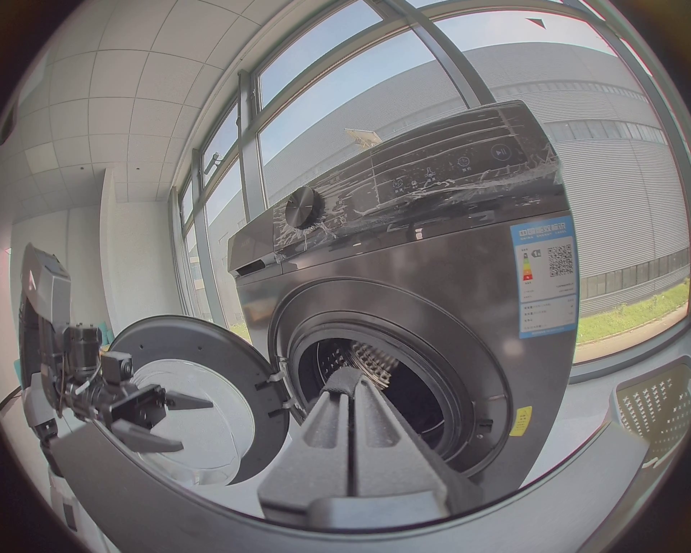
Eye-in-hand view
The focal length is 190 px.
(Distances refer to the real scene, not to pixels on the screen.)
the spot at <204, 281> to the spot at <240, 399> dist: 92.3 inches
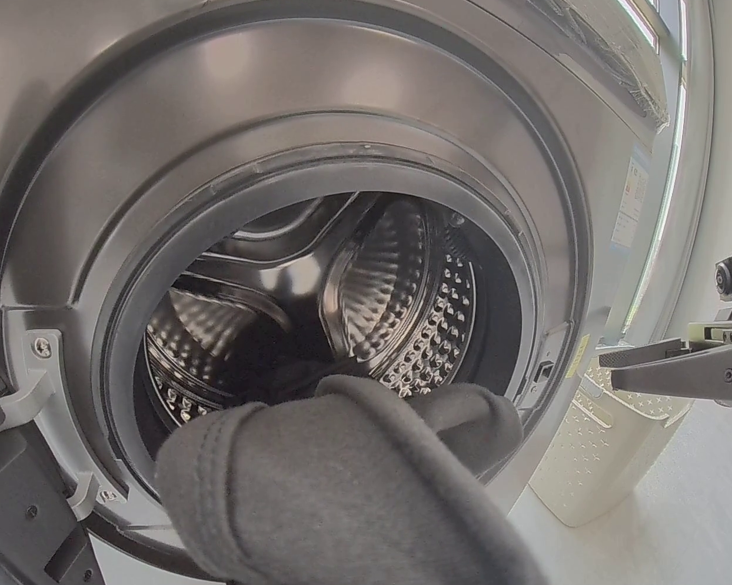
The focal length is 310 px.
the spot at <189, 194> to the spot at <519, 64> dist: 7.2 inches
